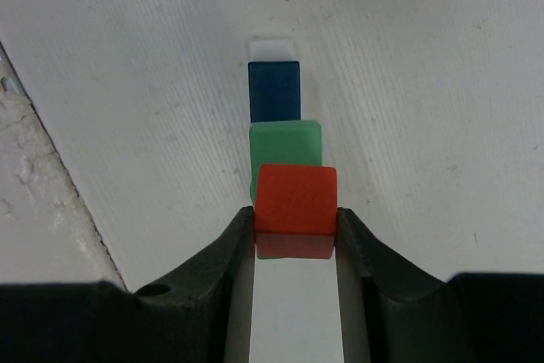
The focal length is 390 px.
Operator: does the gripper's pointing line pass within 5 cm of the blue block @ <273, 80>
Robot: Yep
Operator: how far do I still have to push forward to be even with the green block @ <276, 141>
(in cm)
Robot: 2.2 cm
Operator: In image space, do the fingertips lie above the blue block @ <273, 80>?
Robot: Nope
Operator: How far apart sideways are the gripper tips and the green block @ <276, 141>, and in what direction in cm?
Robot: 0.9 cm to the left
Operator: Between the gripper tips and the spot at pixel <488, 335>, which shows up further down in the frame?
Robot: The spot at pixel <488, 335>
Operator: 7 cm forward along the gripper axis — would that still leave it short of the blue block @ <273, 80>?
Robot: Yep
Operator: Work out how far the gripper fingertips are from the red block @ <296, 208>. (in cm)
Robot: 0.8 cm
